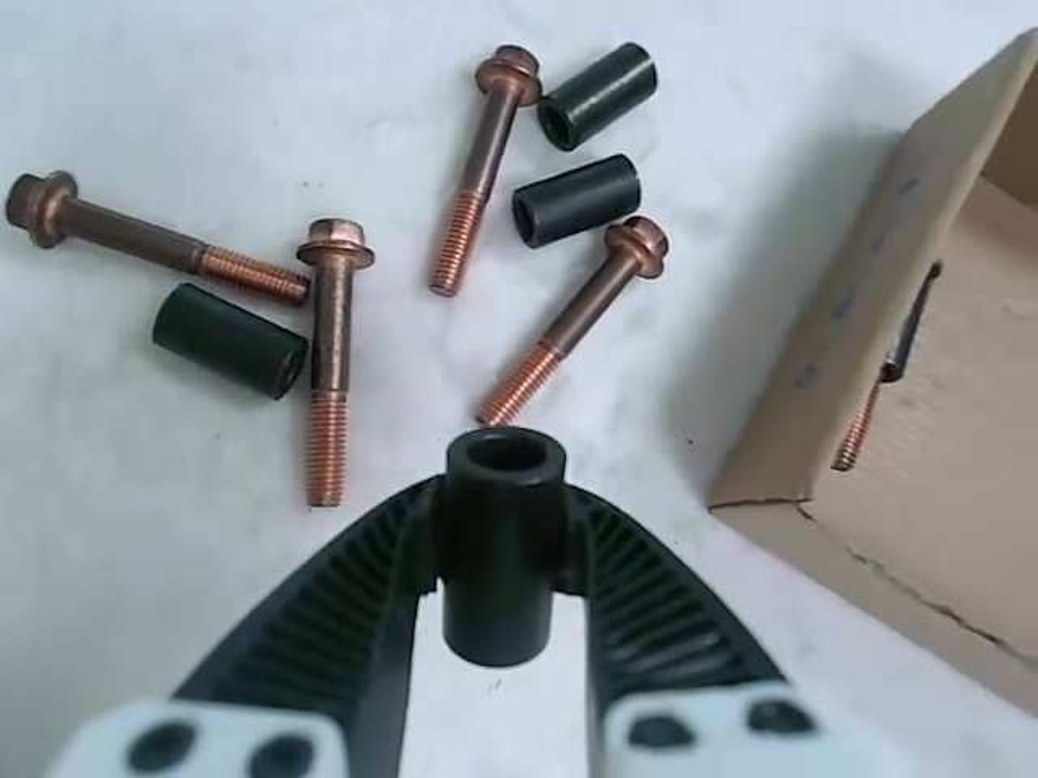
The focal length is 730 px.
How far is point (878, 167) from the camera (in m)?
0.244
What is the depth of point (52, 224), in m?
0.190
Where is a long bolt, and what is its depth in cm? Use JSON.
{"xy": [154, 242], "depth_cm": 19.2}
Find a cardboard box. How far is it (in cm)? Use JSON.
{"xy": [811, 373], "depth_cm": 19.7}
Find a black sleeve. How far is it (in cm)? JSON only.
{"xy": [505, 585], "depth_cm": 12.2}
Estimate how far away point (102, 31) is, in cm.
21.2
